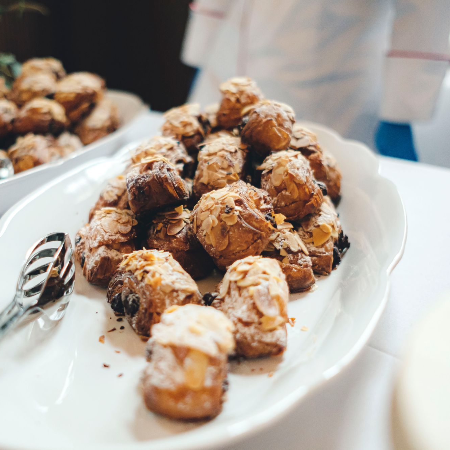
Question: Looking at the golden brown pastry crust at (188,363), how wide is it? A rough figure will do.
Answer: 4 cm.

Question: Can the hand, opened 60 cm, get around the stack of pastries at (205,228)?
Answer: Yes.

Question: what's the real distance the golden brown pastry crust at (188,363) to the white scalloped serving platter at (72,350)
A rough figure will do.
Answer: 10 cm.

